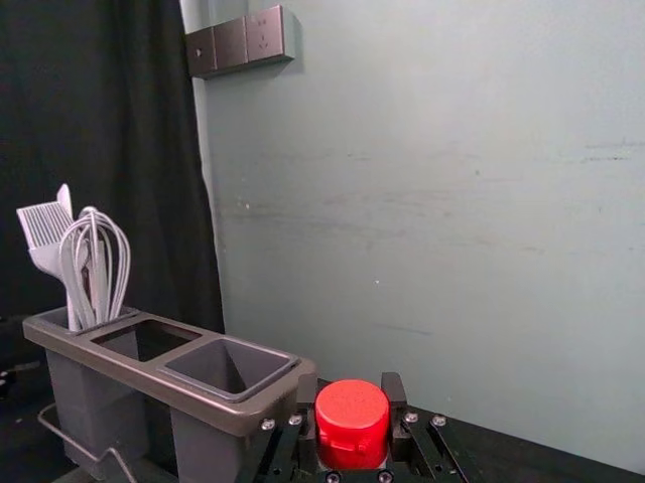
[request] Is the spot at pixel (366, 159) farther from the camera than the red cap? True or false?
[reply] True.
